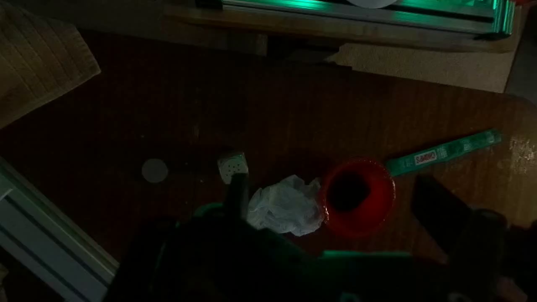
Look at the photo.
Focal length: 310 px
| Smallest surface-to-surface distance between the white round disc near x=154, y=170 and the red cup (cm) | 27 |
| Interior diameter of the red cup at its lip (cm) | 13 |
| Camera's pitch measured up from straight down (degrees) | 11 |
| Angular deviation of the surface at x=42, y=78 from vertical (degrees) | 82 |
